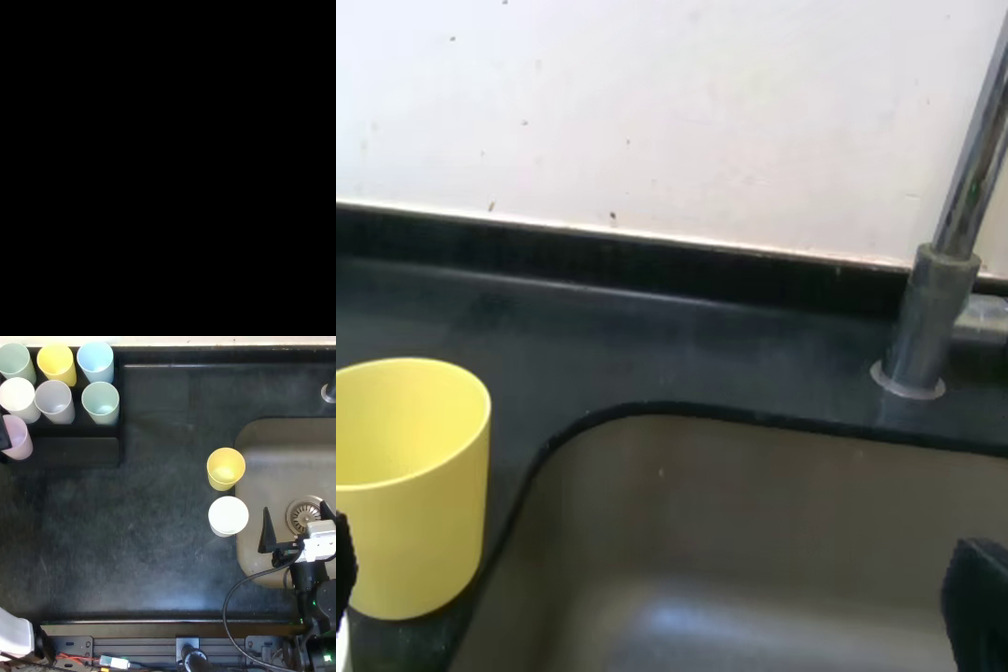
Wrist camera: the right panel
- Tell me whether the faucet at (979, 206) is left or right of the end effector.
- Right
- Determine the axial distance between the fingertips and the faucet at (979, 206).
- 0.28 meters
